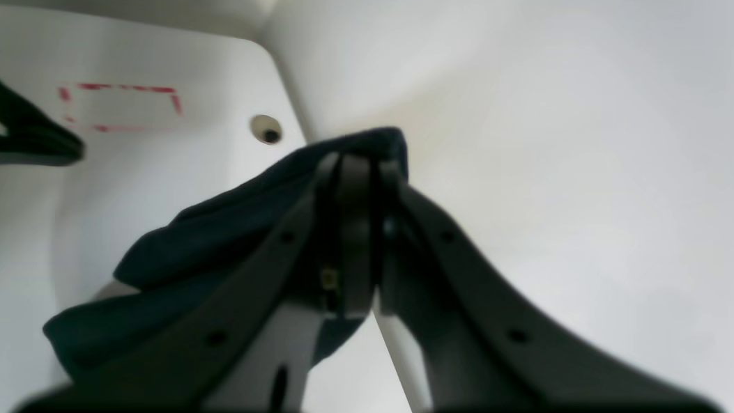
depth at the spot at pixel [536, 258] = 0.536 m
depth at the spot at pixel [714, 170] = 0.400 m
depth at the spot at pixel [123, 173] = 0.551 m
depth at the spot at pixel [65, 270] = 0.467 m
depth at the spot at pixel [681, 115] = 0.408 m
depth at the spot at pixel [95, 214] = 0.510 m
